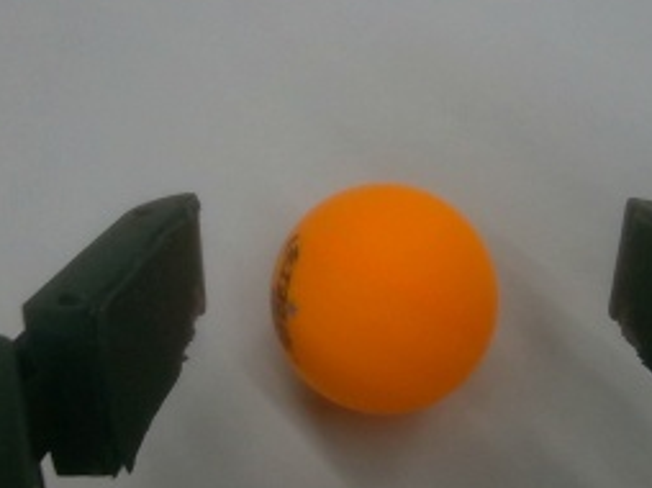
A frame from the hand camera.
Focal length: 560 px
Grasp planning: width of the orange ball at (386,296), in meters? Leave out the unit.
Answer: 0.036
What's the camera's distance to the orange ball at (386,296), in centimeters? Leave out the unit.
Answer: 8.6
